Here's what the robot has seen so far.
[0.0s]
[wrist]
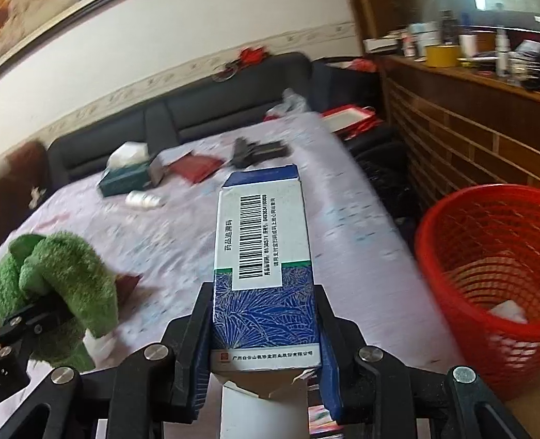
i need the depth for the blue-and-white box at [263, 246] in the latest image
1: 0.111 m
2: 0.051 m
1: 0.111 m
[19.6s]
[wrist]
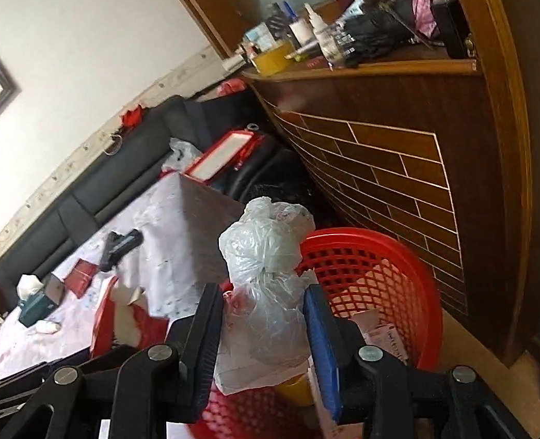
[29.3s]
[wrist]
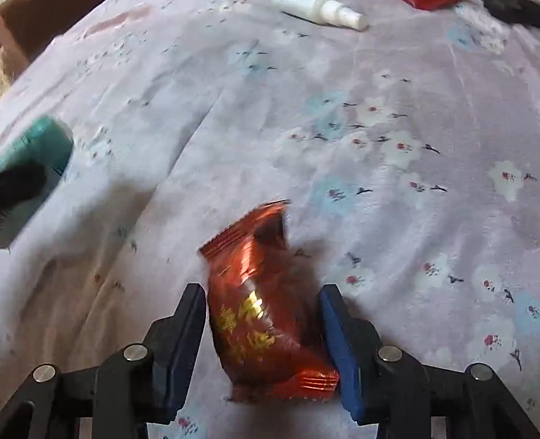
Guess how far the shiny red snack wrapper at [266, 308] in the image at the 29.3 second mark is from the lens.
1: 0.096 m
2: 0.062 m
1: 0.096 m
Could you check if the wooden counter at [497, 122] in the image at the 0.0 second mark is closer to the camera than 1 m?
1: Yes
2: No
1: Yes
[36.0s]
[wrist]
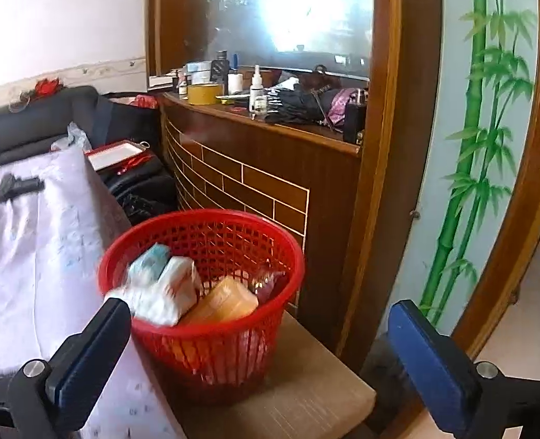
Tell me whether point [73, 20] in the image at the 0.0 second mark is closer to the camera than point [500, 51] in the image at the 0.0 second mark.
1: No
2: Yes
1: No
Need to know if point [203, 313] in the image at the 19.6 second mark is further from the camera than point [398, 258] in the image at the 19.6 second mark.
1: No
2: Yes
1: No
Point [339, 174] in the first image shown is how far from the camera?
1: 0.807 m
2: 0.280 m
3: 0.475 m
3: 0.475 m
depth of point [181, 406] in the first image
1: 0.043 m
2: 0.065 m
2: 0.065 m
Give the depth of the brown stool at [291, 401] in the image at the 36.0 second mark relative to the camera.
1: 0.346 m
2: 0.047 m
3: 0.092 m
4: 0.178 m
1: 0.346 m
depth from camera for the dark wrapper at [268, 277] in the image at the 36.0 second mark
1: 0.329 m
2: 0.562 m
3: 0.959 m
1: 0.329 m
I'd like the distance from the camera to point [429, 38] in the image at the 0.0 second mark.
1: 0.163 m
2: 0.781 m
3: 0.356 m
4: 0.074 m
2: 0.781 m
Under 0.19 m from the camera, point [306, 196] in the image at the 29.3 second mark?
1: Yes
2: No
1: Yes
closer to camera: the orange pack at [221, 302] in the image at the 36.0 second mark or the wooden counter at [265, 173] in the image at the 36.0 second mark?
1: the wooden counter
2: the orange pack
2: the orange pack
